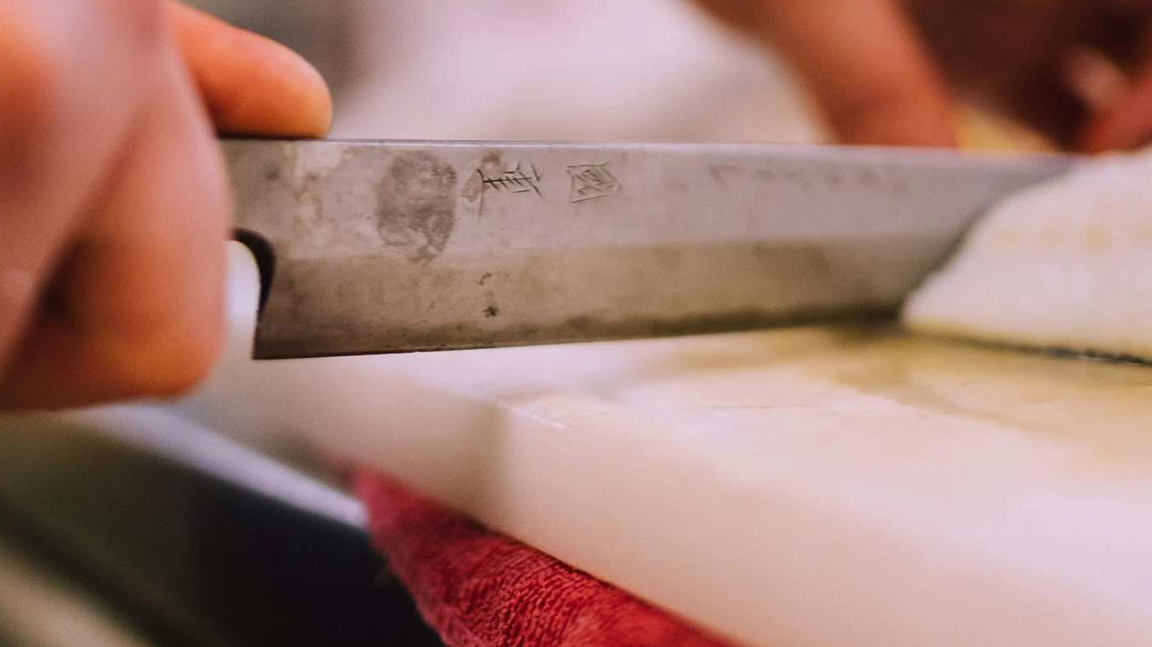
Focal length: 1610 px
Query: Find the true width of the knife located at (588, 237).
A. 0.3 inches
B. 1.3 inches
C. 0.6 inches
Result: B
